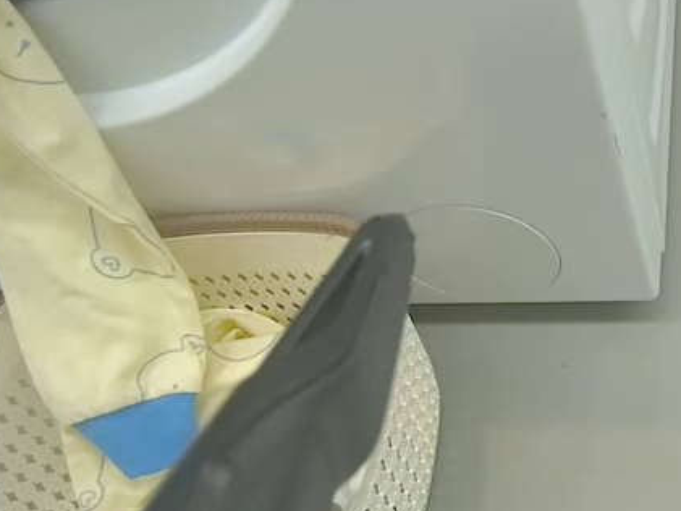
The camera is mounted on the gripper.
From the camera's point of view, which is nearer: the point at (12, 316) or the point at (511, 185)?
Answer: point at (511, 185)
From the camera's point of view, which is nearer: the point at (123, 461) or the point at (181, 13)?
Answer: point at (181, 13)
From the camera's point of view, which is nearer: the point at (13, 8) or the point at (13, 398)?
Answer: point at (13, 8)
